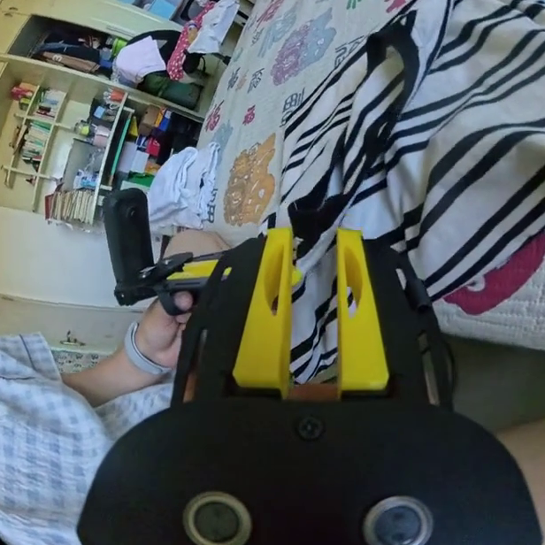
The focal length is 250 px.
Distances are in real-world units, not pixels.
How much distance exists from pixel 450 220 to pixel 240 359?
0.695 feet

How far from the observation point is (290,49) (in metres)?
0.458

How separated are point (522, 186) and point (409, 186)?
0.122 meters

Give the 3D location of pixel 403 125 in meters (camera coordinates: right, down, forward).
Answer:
(0.150, -0.170, 0.228)

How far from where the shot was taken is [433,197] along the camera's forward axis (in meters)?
0.183

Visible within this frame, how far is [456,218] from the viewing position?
0.579 feet

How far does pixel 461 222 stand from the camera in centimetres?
17.4

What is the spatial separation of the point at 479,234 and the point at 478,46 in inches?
9.01

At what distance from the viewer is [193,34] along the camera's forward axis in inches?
49.42

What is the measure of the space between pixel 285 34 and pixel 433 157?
64.5cm

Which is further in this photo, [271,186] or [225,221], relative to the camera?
[225,221]

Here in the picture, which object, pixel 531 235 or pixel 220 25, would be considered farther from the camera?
pixel 220 25

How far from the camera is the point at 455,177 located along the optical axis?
0.161 meters

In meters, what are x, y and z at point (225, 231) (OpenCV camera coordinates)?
(-0.123, -0.103, 0.631)

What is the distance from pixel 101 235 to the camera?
8.846ft

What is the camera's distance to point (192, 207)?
70.1 cm

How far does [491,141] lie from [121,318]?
11.738ft

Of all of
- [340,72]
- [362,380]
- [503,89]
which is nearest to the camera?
[362,380]

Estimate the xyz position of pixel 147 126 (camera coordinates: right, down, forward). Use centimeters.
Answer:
(-142.2, -150.0, 224.3)

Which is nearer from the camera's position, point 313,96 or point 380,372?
point 380,372

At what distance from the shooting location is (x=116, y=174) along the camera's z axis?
7.941ft

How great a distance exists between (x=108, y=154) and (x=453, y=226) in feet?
9.814

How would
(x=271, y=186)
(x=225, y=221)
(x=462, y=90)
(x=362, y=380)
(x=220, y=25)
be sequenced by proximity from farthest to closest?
(x=220, y=25), (x=225, y=221), (x=271, y=186), (x=462, y=90), (x=362, y=380)
